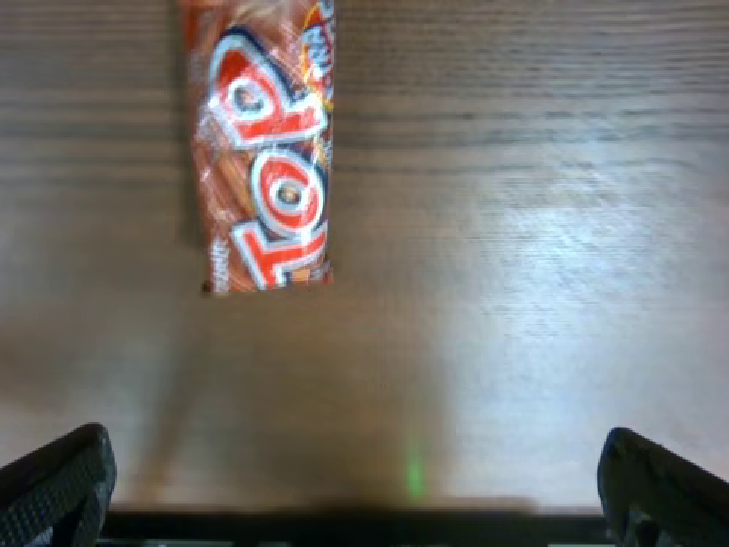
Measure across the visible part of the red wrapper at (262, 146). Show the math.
Physical size ~ 4.1 cm
Opposite edges: (193, 146), (331, 146)
Apparent size = 331 - 193 = 138 px
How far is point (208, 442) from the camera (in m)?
0.309
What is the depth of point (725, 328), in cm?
22.3
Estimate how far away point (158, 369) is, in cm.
25.6
